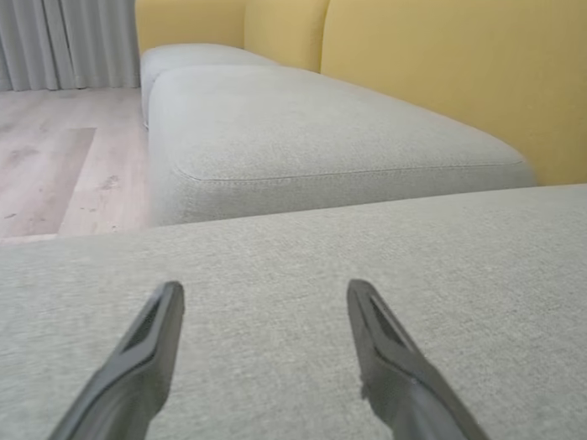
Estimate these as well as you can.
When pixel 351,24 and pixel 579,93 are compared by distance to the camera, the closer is pixel 579,93.
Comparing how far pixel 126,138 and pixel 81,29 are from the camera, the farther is pixel 81,29.
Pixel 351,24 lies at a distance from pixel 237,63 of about 0.46 m.
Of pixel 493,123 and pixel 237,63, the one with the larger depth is pixel 237,63.
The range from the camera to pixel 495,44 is 0.78 m.
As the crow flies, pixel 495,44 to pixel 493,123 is 0.14 m.
